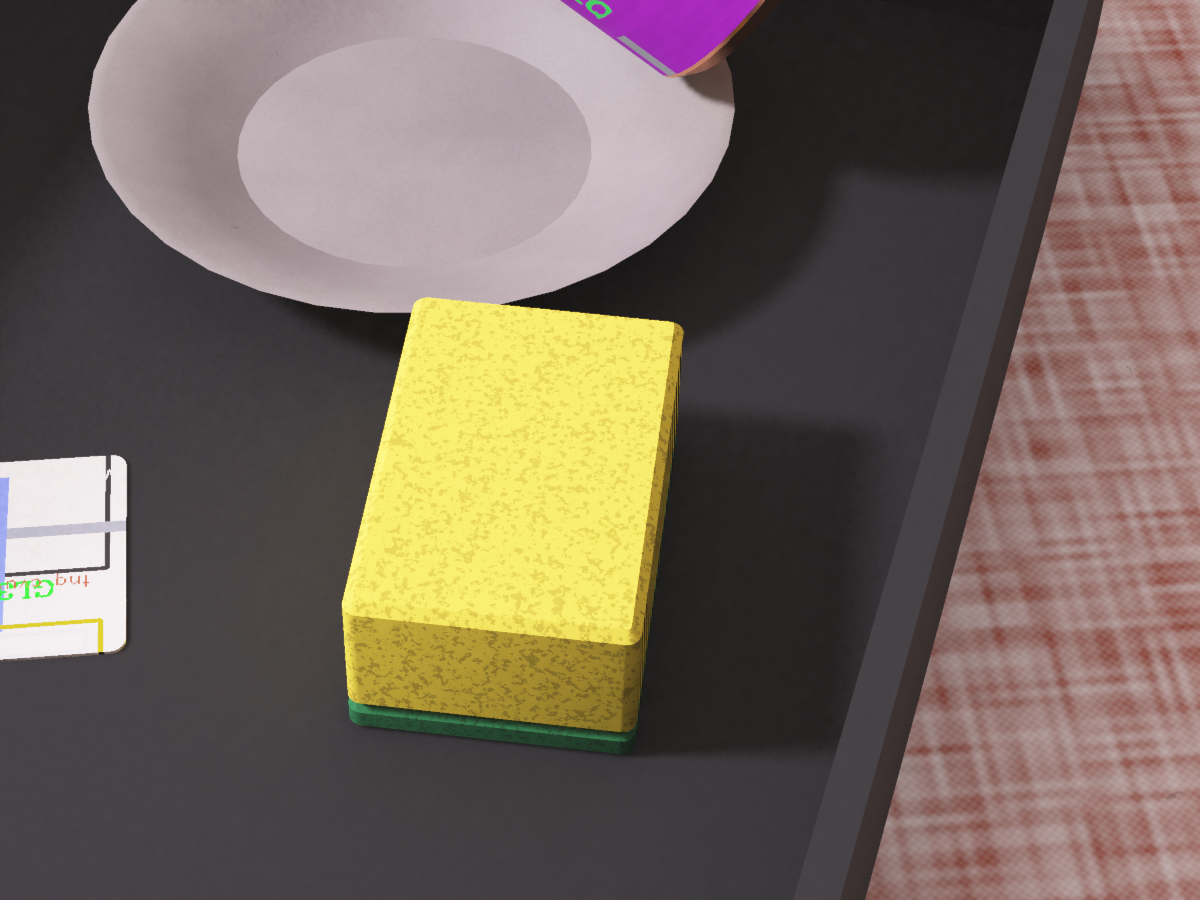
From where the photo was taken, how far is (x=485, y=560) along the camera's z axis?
1.667ft

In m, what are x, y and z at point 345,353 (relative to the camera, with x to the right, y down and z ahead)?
(-0.057, -0.022, 0.597)

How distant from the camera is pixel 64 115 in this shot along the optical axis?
0.651 meters

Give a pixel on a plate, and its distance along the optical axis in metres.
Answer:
(399, 144), 0.640 metres

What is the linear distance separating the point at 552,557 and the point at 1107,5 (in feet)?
0.890

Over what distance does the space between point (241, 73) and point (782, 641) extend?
0.689ft

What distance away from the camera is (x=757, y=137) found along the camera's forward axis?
0.652 meters

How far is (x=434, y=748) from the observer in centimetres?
52.3

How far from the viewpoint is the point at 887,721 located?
44.0cm

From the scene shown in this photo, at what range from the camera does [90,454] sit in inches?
22.60

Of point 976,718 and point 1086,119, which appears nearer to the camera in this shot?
point 976,718

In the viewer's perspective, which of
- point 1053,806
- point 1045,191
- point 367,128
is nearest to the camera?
point 1053,806

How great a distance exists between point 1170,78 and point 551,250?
6.96 inches

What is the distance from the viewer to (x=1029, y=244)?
0.564 meters

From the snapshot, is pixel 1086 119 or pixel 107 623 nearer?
pixel 107 623

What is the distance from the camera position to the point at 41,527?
1.832 ft

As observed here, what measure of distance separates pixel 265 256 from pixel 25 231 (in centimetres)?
6.3

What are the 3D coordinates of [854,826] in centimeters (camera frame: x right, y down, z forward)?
(4.0, 6.0, 42.5)
